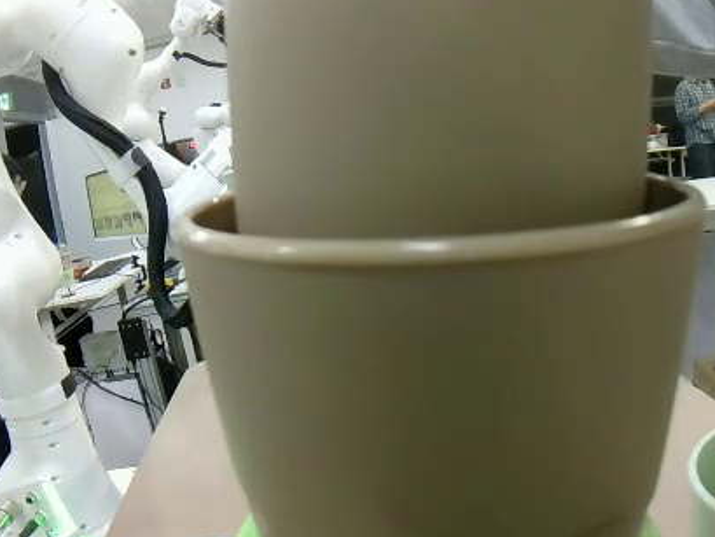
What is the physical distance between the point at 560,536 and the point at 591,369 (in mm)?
25

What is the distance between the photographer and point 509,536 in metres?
0.07

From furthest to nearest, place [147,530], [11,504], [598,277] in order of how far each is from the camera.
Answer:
[11,504], [147,530], [598,277]

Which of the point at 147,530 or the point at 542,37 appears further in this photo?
the point at 147,530

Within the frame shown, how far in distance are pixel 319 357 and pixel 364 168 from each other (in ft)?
0.07

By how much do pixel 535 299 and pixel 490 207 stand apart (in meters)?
0.01

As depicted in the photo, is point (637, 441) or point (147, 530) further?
point (147, 530)

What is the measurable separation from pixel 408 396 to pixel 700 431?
487mm

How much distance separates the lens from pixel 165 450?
2.271 ft

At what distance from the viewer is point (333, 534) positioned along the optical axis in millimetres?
77

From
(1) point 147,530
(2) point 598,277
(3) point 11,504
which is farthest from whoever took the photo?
(3) point 11,504

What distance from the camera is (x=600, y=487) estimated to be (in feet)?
0.24

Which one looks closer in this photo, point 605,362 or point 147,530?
point 605,362

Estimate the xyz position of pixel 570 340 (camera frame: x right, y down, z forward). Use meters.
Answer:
(0.022, 0.007, 0.063)

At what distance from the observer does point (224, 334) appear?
7.3 centimetres

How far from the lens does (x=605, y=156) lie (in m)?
0.07

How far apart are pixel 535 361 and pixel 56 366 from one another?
835mm

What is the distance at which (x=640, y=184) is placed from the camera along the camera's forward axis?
0.08 metres

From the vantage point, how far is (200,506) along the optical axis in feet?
1.83

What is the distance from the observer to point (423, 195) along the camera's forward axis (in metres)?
0.07

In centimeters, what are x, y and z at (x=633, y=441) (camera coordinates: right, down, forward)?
(3.5, 2.2, 7.4)

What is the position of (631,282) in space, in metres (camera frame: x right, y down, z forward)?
(0.029, 0.001, 0.063)

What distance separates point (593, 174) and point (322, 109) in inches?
1.23
